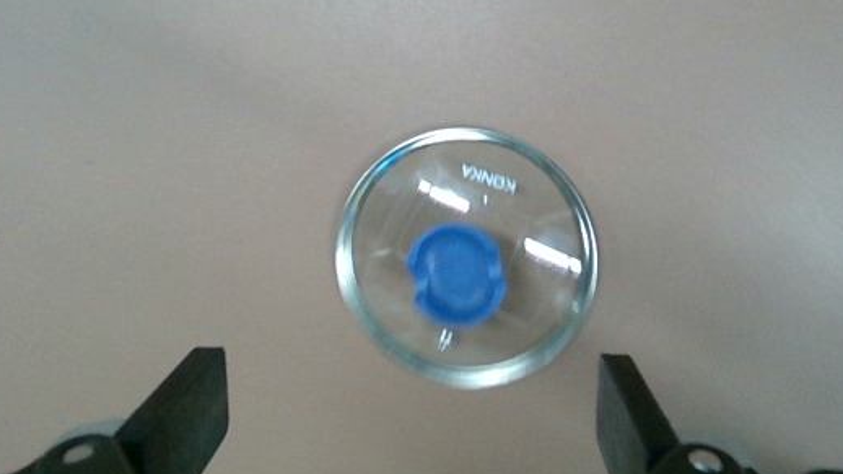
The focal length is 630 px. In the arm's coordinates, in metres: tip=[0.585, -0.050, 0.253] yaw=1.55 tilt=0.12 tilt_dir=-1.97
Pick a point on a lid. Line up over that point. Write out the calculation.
Lid: pixel (467, 248)
Where the gripper would land: (476, 240)
Offset right in the picture ≈ -0.005 m
Offset up in the picture ≈ -0.004 m
Picture right, in the arm's axes = (cos(yaw), sin(yaw)) = (cos(1.55), sin(1.55)) = (0.021, 1.000)
Picture up, in the arm's axes = (-sin(yaw), cos(yaw)) = (-1.000, 0.021)
Move = offset right × picture right + offset up × picture up = -0.005 × (0.021, 1.000) + (-0.004) × (-1.000, 0.021) = (0.004, -0.005) m
Goal = tip + move = (0.585, -0.050) + (0.004, -0.005) = (0.589, -0.055) m
Distance to move = √(0.004² + (-0.005)²) = 0.006 m
Already lined up (within 0.02 m)? 0.006 < 0.02, so yes
